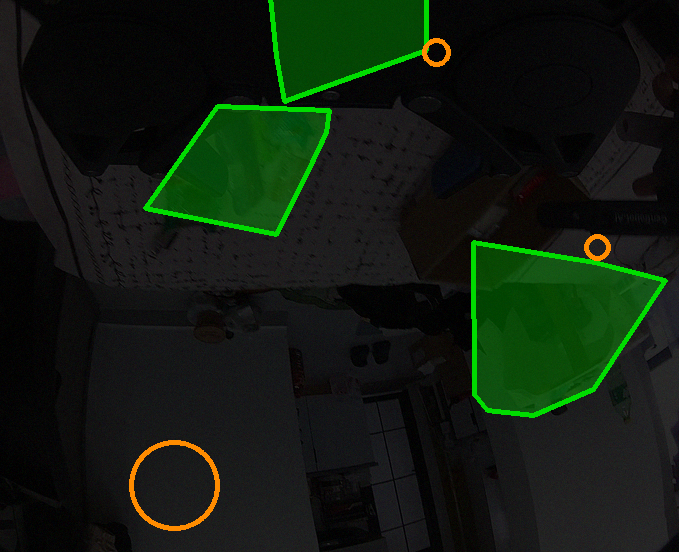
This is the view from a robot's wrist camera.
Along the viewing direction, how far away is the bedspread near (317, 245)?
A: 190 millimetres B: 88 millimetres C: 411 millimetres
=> C
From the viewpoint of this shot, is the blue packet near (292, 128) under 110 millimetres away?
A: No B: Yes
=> A
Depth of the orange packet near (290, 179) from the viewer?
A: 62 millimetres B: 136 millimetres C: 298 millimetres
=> C
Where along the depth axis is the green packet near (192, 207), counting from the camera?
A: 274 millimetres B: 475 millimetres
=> A
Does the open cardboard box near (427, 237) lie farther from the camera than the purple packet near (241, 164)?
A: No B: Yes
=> B
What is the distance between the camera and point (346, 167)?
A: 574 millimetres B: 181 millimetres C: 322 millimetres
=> C
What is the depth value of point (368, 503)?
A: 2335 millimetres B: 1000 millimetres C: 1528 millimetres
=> A
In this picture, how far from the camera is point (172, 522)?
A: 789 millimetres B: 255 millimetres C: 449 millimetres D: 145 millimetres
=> A
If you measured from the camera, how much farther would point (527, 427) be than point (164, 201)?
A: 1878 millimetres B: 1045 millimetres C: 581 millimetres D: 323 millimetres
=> B
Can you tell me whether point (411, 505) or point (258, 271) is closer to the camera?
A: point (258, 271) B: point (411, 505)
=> A
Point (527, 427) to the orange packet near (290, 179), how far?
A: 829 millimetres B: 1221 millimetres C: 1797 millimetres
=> C
